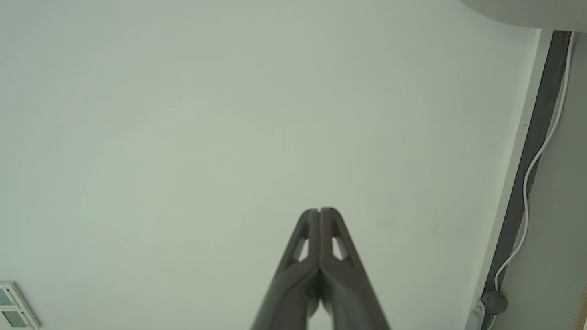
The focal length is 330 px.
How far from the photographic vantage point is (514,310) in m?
0.715

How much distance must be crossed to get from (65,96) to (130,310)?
0.518m

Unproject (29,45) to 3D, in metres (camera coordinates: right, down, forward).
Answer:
(-0.437, -0.199, 0.571)

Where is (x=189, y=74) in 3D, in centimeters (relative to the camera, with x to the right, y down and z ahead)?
(-17.6, -15.4, 58.8)

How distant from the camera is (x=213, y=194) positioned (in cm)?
68.0

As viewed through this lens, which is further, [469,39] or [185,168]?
[185,168]

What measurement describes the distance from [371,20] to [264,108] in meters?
0.234

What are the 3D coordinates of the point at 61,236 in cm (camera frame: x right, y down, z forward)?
(-50.2, 15.6, 72.1)

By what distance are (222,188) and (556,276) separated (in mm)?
676

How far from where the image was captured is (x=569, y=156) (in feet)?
1.823

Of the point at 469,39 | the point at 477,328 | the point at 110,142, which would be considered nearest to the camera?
the point at 469,39

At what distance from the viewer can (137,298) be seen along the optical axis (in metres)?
0.788

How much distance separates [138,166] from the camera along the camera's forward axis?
2.149 ft

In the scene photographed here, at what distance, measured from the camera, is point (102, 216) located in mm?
700

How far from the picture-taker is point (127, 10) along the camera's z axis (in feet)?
1.795

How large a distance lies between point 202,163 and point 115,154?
163 mm

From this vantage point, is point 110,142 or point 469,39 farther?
point 110,142

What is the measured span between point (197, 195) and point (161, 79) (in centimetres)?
22.9

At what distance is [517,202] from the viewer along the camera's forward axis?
67.5 cm

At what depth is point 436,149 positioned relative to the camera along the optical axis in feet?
2.116

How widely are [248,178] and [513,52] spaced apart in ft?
1.754

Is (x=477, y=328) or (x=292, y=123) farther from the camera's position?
(x=477, y=328)

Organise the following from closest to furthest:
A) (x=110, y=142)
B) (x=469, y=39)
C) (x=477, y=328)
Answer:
(x=469, y=39) → (x=110, y=142) → (x=477, y=328)
